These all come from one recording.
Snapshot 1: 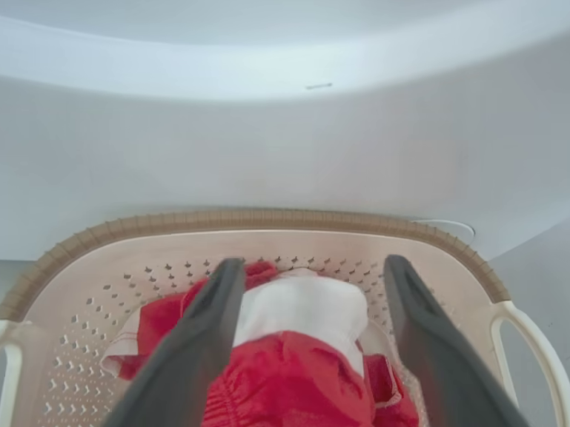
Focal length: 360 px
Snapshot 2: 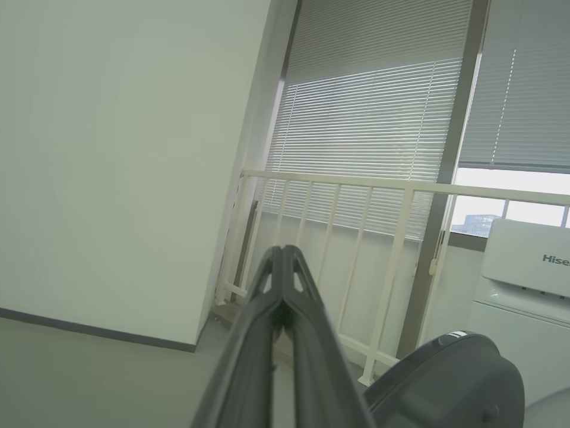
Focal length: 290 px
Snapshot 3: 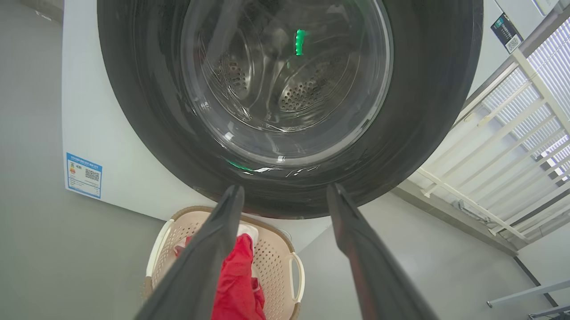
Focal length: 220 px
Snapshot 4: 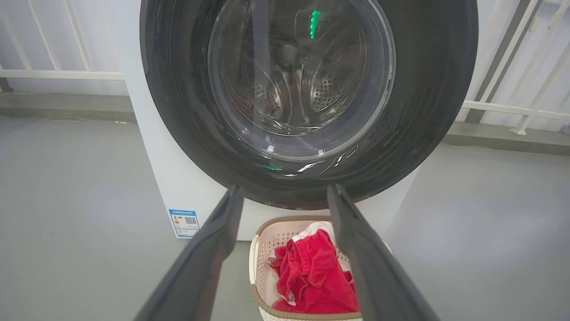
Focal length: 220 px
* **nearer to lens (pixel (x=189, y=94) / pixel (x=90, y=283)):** pixel (x=189, y=94)
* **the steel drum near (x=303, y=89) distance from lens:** 0.429 m
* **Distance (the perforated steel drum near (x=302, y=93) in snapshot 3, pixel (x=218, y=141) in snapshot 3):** 0.174 m
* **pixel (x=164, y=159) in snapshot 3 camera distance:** 0.378 m
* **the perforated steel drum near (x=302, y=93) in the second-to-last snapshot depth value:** 0.393 m
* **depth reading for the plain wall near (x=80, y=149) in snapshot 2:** 1.473 m
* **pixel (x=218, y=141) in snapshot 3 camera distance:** 0.390 m
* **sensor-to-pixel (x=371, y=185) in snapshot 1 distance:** 0.241 m
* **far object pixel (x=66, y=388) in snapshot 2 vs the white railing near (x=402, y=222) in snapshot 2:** the white railing near (x=402, y=222) in snapshot 2
